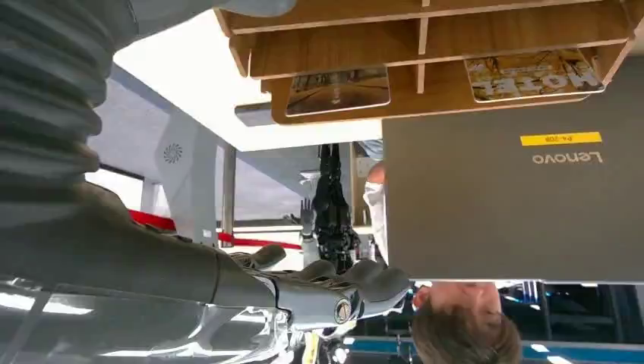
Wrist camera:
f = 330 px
Input: Compare pixel [440, 177] with pixel [168, 149]: which one is closer to the camera?
Output: pixel [440, 177]
Input: Quick one: depth of pixel [452, 239]? (in metres) Round it.
Output: 0.3
Input: Tell me the distance between the camera and pixel [243, 64]. (in metres) Round it.
Output: 0.2
Input: How far away does pixel [314, 223] sit from the point where this was shot? (in metres) Round it.
Output: 2.1
Input: Pixel [186, 174] closer than 3 metres to the lens?
Output: Yes.
Input: How long would a straight line from pixel [314, 223] to pixel [168, 149] be? (in metres) Round it.
Output: 1.0
Input: Tell me how far into the scene pixel [313, 243] sits, measured from the camera. (in metres) Round it.
Output: 2.0
